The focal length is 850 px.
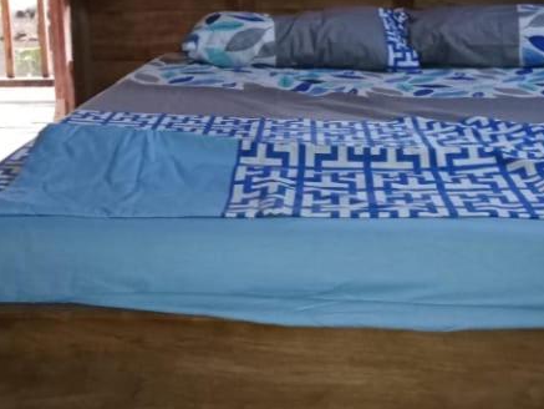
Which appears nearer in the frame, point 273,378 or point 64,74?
point 273,378

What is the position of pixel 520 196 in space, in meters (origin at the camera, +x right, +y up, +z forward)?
(0.38, 0.01, 1.29)

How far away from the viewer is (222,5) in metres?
3.22

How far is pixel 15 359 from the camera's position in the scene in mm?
1243

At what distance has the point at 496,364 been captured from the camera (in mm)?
1196

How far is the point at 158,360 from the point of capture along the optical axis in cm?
123

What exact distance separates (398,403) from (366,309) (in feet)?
0.48

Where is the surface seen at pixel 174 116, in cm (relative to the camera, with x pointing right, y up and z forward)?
(-22, 20, 189)

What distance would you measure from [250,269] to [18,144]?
3.43 m

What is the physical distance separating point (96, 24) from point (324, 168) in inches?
83.3

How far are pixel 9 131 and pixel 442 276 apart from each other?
3.91m

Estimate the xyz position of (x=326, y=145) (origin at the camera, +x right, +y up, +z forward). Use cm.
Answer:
(10, 11, 154)

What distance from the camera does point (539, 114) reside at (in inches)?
74.2

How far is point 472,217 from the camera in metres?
1.21

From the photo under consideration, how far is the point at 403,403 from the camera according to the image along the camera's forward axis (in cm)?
123

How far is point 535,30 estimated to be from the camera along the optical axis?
252 cm

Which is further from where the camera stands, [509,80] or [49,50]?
[49,50]

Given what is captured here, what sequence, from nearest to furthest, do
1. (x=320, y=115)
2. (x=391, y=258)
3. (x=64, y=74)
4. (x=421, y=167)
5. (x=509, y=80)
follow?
(x=391, y=258)
(x=421, y=167)
(x=320, y=115)
(x=509, y=80)
(x=64, y=74)

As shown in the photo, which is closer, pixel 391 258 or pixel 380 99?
pixel 391 258

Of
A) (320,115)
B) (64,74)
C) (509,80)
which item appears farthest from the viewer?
(64,74)

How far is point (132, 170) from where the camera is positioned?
4.55 ft

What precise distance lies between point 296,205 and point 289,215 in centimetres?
4

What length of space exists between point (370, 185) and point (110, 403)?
508 mm
